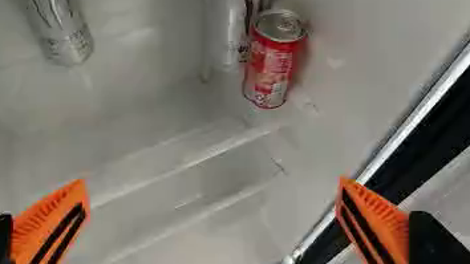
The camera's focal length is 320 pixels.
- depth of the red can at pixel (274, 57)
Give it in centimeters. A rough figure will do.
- Roughly 32 centimeters.
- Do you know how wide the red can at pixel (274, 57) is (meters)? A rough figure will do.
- Roughly 0.05 meters.
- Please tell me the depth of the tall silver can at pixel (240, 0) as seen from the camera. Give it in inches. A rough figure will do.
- Roughly 13 inches.
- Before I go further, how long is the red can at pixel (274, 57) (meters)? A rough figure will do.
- Roughly 0.11 meters.
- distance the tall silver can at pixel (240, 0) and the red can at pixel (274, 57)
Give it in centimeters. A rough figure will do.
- Roughly 7 centimeters.
